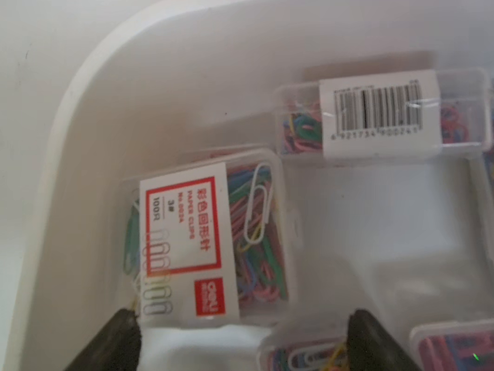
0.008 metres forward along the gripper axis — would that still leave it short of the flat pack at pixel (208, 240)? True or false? true
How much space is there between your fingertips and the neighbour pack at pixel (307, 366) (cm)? 3.8 centimetres
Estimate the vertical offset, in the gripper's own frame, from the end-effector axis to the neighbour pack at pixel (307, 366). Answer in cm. 2.9 centimetres down
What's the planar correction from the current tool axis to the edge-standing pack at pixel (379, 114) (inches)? 1.7 inches to the right; 2.1 inches up
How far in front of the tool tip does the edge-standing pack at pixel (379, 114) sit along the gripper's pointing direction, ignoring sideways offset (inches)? 1.2 inches
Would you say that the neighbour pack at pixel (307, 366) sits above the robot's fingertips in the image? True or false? false
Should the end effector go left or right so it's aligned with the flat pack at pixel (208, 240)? left
